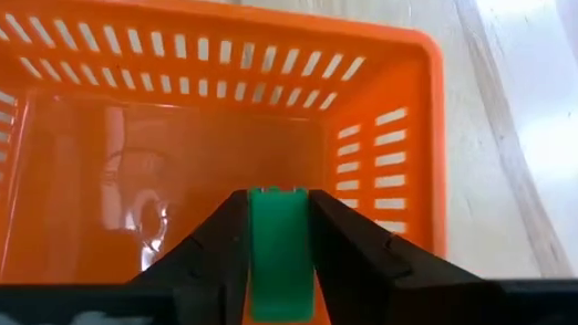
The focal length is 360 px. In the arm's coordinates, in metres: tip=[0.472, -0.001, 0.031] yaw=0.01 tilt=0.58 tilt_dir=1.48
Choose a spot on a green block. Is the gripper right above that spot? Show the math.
Green block: at (281, 290)
Going straight down, the gripper lands at: (287, 209)
Error right in the picture ≈ -0.003 m
Error up in the picture ≈ -0.022 m
Picture right, in the arm's axes = (cos(yaw), sin(yaw)) = (cos(0.01), sin(0.01)) = (1.000, 0.010)
Picture up, in the arm's axes = (-sin(yaw), cos(yaw)) = (-0.010, 1.000)
Move = error right × picture right + error up × picture up = -0.003 × (1.000, 0.010) + (-0.022) × (-0.010, 1.000) = (-0.003, -0.022) m
Goal = tip + move = (0.472, -0.001) + (-0.003, -0.022) = (0.469, -0.023) m
Length of the move = √((-0.003)² + (-0.022)²) = 0.022 m
Lined up (within 0.02 m)? 0.022 ≥ 0.02, so no
